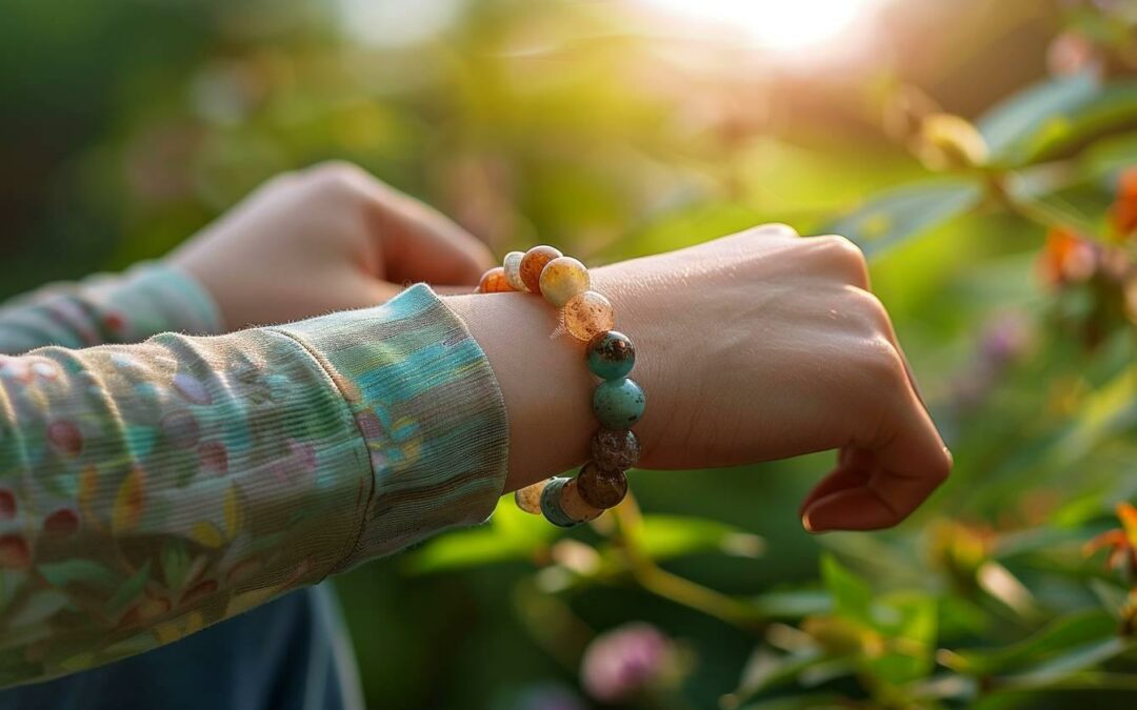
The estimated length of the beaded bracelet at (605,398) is 8 cm.
